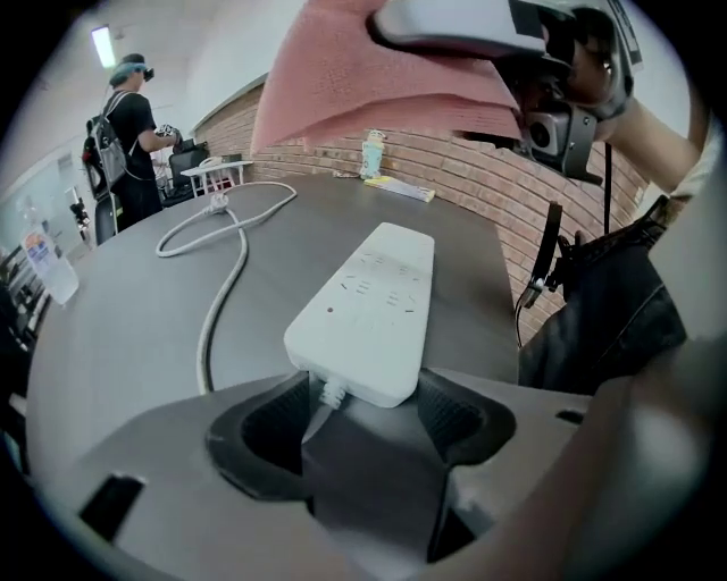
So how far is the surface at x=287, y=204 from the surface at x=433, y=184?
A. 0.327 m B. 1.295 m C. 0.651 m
C
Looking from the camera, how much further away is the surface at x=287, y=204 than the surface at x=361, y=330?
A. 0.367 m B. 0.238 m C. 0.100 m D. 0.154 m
B
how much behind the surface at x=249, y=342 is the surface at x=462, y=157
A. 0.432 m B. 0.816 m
A
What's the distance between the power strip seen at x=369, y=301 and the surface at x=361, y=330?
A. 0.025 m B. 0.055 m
A
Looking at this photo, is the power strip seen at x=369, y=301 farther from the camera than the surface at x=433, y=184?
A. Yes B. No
B
